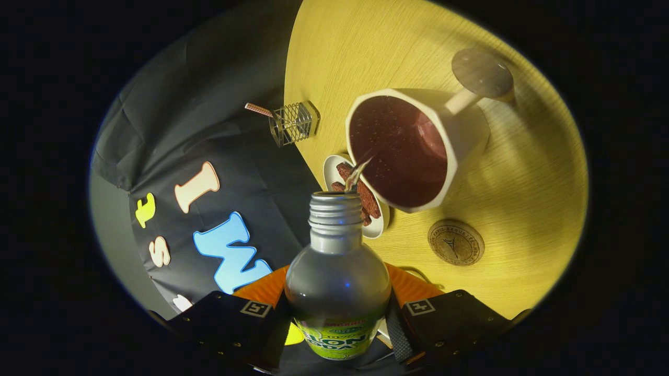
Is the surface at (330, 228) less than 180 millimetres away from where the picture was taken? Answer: Yes
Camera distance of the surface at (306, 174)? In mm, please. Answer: Roughly 657 millimetres
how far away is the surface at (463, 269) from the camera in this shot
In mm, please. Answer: Roughly 186 millimetres
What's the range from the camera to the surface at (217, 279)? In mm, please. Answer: Roughly 470 millimetres
